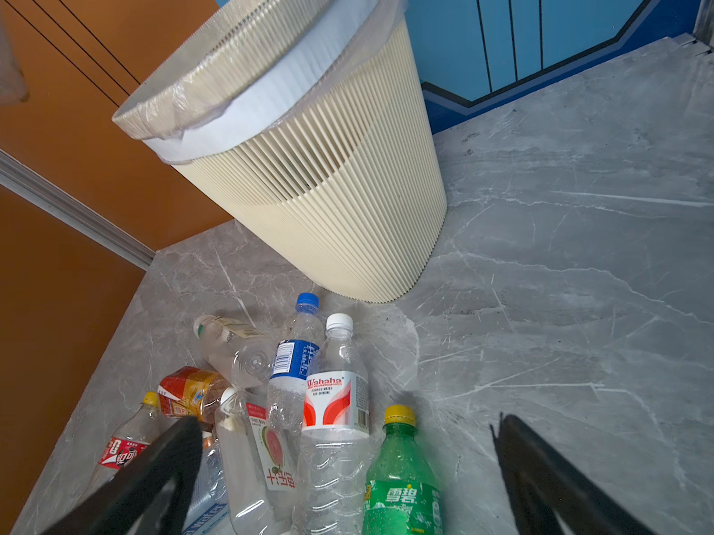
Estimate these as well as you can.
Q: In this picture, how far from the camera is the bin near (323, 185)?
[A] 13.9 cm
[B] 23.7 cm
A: B
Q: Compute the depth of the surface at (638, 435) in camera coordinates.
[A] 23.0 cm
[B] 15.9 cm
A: A
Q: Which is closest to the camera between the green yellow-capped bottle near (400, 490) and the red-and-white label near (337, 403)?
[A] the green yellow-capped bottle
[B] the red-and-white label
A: A
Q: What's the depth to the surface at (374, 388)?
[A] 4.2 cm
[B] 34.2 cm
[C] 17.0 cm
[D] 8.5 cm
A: B
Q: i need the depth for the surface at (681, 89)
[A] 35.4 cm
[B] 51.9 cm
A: A
